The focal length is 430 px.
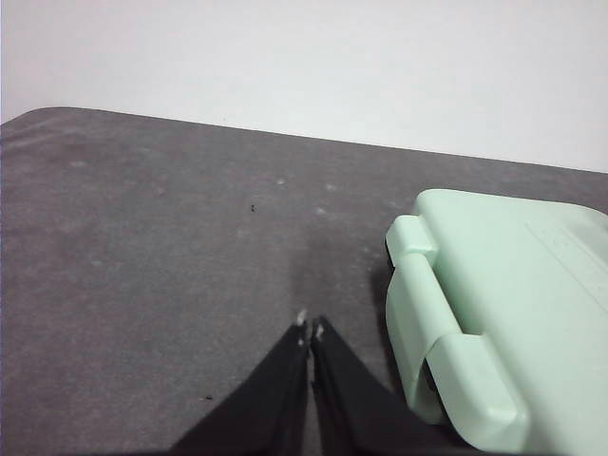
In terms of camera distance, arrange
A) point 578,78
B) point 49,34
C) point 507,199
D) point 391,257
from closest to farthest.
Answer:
point 391,257
point 507,199
point 49,34
point 578,78

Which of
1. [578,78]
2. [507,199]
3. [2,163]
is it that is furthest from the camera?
[578,78]

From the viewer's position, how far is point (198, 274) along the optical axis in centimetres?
35.1

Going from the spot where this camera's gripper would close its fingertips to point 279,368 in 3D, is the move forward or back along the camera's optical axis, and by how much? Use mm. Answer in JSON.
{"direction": "back", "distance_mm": 33}

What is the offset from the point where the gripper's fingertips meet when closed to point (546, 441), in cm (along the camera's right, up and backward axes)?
(8.8, -5.0, -3.9)

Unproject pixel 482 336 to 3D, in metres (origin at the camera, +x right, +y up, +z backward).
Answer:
(0.083, -0.053, -0.212)

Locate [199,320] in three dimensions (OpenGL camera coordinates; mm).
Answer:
(-79, -65, -305)

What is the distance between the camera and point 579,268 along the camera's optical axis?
266 mm

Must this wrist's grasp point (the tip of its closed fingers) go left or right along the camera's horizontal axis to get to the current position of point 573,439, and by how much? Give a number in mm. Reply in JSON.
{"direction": "right", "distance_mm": 95}

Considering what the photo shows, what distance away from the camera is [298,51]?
2.108 feet

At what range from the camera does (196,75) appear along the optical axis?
2.149 feet

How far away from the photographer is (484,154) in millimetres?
742

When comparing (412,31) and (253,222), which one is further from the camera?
(412,31)

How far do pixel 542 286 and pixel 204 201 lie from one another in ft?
1.093

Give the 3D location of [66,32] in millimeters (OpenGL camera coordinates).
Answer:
(-349, 279, -616)

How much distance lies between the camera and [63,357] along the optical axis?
0.860ft

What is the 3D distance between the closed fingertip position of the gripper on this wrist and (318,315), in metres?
0.208

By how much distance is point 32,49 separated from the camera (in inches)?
24.61

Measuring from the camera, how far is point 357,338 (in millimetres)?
313

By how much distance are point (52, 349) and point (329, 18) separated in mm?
548

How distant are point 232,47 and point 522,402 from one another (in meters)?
0.605

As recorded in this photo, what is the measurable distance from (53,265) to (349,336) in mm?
233

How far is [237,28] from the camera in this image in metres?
0.624

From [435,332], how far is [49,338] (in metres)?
0.234

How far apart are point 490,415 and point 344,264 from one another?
0.230 meters

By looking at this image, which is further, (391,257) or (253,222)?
(253,222)

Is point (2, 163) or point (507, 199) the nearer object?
point (507, 199)
